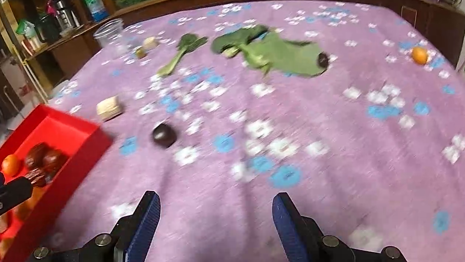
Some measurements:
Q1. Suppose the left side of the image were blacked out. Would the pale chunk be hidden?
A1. Yes.

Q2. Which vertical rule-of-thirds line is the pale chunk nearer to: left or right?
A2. Left.

